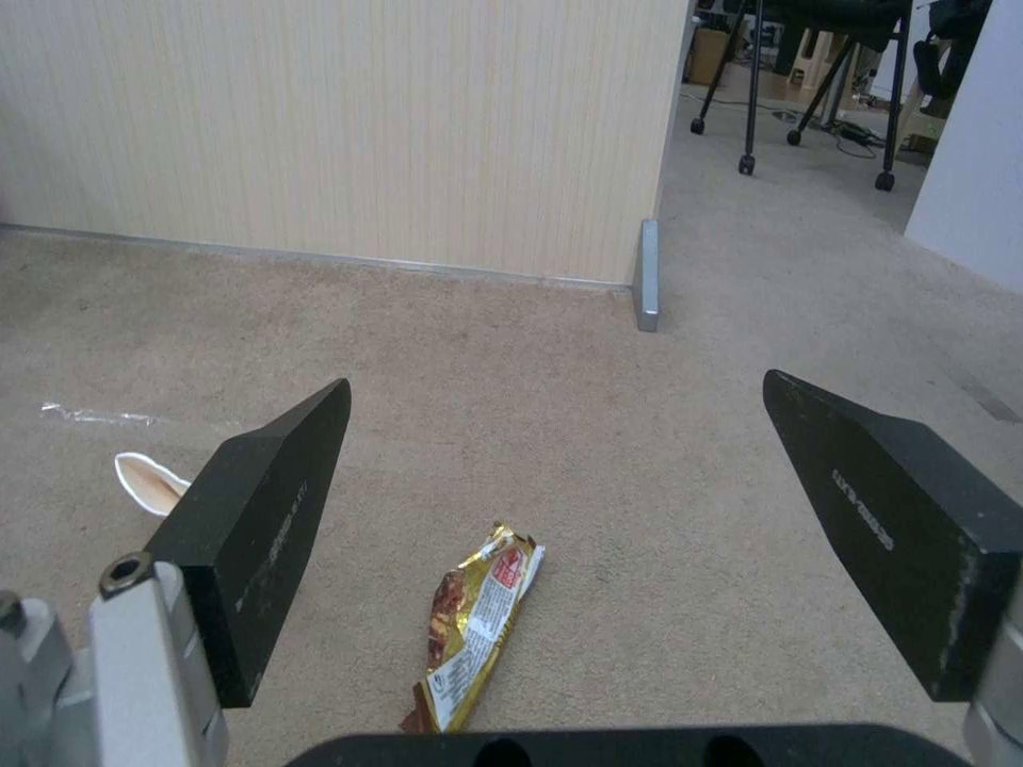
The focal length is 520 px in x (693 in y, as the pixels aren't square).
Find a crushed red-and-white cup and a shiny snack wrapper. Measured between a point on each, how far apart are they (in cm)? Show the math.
Crushed red-and-white cup: pixel (149, 484), depth ~ 46.8 cm
Shiny snack wrapper: pixel (475, 629), depth ~ 46.7 cm
Gap in the image plane ~ 31.1 cm
Depth gap = 46.8 - 46.7 = 0.1 cm
Straight-line distance = sqrt(gap in the image plane**2 + depth gap**2) = sqrt(31.1**2 + 0.1**2) = 31.1 cm
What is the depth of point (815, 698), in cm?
47.3
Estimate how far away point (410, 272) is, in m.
1.01
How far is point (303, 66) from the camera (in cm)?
88.9
